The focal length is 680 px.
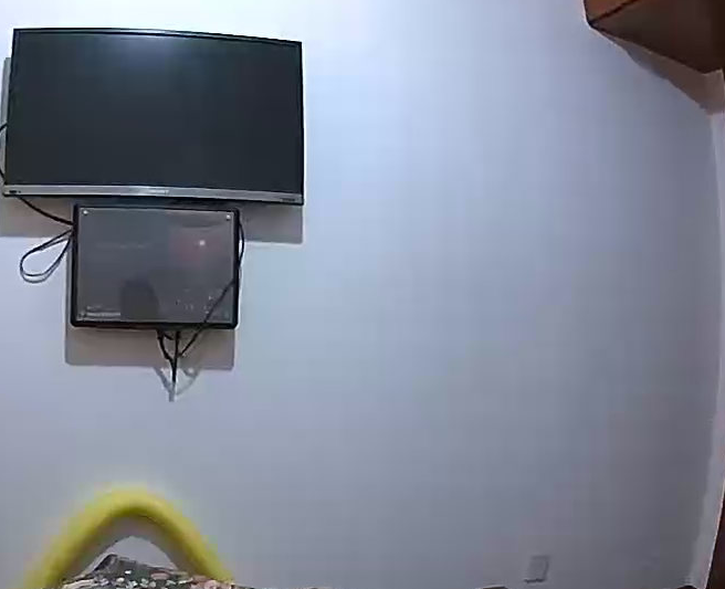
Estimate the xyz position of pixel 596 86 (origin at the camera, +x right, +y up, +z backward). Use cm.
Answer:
(83.1, 71.9, -217.1)

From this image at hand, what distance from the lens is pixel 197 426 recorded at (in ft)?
5.325

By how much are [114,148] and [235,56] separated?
39.1 centimetres

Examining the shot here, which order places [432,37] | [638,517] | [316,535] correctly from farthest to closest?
[638,517] → [432,37] → [316,535]

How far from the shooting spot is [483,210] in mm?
1960

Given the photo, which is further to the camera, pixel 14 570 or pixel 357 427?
pixel 357 427

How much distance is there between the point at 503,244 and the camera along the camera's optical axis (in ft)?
6.505

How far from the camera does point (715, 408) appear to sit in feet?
7.839

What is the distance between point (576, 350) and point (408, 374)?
612 mm

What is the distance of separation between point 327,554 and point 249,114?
1.166 meters

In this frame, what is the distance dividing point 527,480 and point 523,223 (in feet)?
2.505

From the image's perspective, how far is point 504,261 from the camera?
6.502 feet

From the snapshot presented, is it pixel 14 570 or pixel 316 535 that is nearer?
pixel 14 570

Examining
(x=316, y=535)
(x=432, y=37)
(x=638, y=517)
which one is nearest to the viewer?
(x=316, y=535)

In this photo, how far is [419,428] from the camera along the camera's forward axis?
1.860m

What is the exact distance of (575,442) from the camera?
2088mm

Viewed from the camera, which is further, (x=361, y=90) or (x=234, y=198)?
(x=361, y=90)

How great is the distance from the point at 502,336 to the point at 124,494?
114.5 centimetres

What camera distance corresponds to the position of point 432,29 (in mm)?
1929

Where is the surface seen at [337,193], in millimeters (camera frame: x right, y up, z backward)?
(-58, 264, -1786)

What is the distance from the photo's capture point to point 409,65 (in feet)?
6.205

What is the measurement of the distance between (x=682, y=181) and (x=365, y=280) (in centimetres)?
137.8

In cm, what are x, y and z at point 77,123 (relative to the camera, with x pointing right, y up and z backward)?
(-64.2, 42.5, -147.3)
